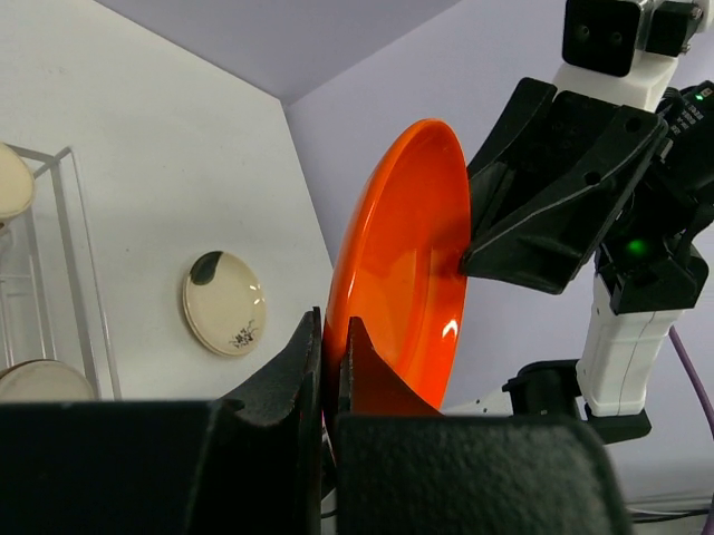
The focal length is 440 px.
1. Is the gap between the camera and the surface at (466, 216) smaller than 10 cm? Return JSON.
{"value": false}
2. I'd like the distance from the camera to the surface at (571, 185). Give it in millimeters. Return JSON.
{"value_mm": 211}
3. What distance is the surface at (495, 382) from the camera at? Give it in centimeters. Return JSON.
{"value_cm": 87.7}
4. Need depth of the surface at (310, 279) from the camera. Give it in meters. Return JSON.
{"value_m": 0.876}
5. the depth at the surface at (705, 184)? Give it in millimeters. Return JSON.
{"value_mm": 275}
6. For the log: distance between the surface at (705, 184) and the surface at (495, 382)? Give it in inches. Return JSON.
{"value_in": 26.3}
